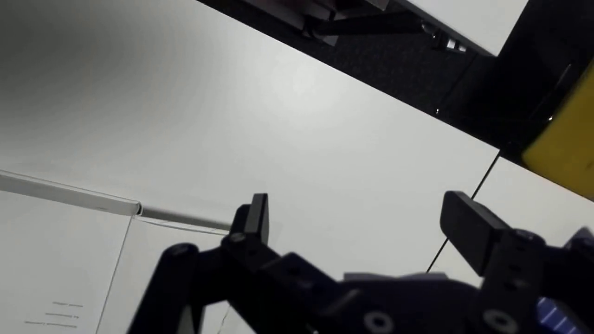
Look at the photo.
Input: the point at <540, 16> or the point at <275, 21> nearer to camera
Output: point at <275, 21>
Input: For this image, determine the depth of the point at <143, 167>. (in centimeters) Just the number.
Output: 42.4
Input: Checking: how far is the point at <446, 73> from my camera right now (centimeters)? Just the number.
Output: 138.6
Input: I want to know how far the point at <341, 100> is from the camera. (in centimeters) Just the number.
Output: 46.4
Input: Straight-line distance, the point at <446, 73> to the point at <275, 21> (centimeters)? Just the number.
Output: 78.4
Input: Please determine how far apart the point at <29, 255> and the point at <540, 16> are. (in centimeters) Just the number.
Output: 183.7
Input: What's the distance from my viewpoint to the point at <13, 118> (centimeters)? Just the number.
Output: 36.7
